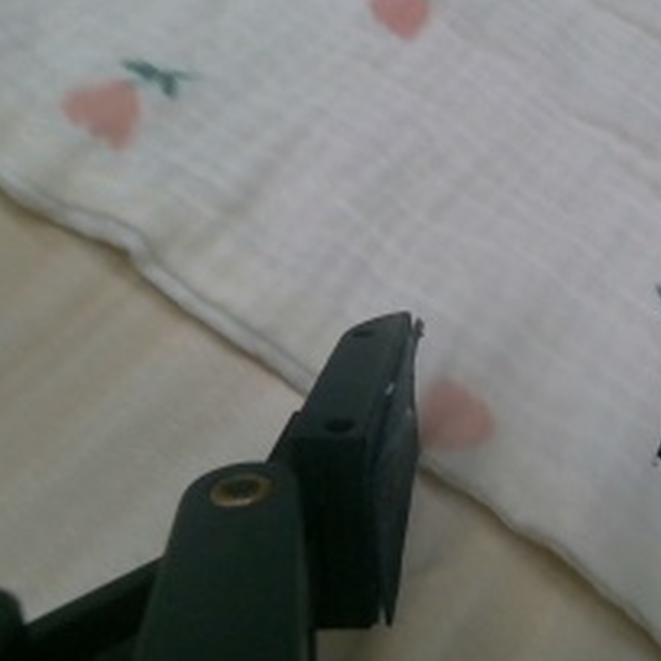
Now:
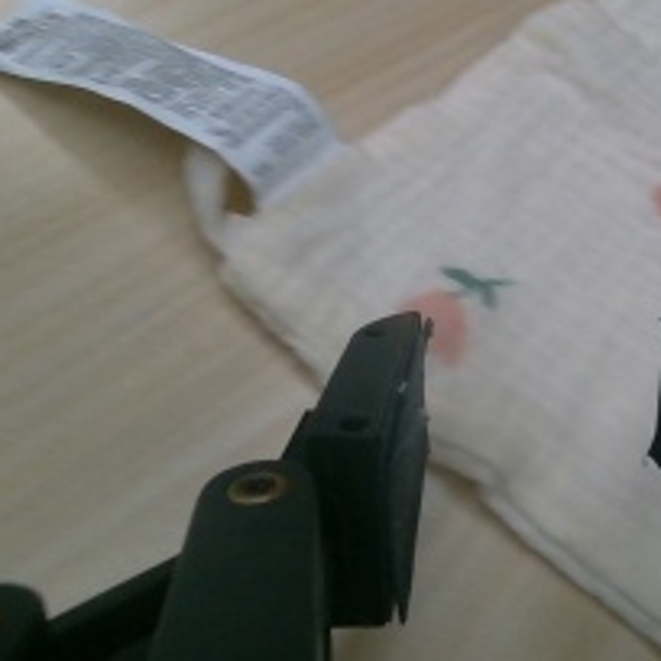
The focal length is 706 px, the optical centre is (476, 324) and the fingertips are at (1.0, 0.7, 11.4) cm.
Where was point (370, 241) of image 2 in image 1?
[44, 35]
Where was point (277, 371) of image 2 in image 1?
out of view
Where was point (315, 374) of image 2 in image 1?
out of view
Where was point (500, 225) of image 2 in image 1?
[197, 25]
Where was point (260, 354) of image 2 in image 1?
out of view
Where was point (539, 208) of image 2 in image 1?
[244, 13]
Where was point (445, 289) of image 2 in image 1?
[122, 80]
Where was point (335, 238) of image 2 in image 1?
out of view
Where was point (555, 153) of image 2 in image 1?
out of view
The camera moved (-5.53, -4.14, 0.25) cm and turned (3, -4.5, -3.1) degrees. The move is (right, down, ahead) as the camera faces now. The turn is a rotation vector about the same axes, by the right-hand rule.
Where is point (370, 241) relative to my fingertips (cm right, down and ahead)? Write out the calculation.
Match in image 1: (44, 35)
Lens distortion: small
Without the rotation = (44, 35) rotated by (-3, 4.5, 3.1) degrees = (138, 68)
Shift in x = 138 − 370 = -232 px
Pixels from centre = 138 − 476 = -338 px
Depth = (focal length × move right − pixels from centre × move ahead) ÷ shift = (706 × (-5.53) − (-338) × 0.25) ÷ (-232) = (-3904.18 − (-84.5)) ÷ (-232) = -3819.68 ÷ (-232) = 16.5 cm
Right of the camera = (x − centre x) × depth ÷ focal length = (370 − 476) × 16.5 ÷ 706 = -2.5 cm
Down from the camera = (y − centre y) × depth ÷ focal length = (241 − 324) × 16.5 ÷ 706 = -1.9 cm
From the fingertips = (right, down, depth) − fingertips = (-2.5, -1.9, 16.5) − (1.0, 0.7, 11.4) = (-3.5, -2.6, 5.1) cm
Would closing now pinch that exact spot? no
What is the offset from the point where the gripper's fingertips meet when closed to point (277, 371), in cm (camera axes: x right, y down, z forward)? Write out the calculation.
Match in image 1: out of view, so can't triangulate
Depth by eye ≈ 14.2 cm
Right of the camera = (x − centre x) × depth ÷ focal length = (277 − 476) × 14.2 ÷ 706 = -4.0 cm
Down from the camera = (y − centre y) × depth ÷ focal length = (371 − 324) × 14.2 ÷ 706 = 0.9 cm
From the fingertips = (right, down, depth) − fingertips = (-4.0, 0.9, 14.2) − (1.0, 0.7, 11.4) = (-5.0, 0.2, 2.8) cm
Would closing now pinch that exact spot? no
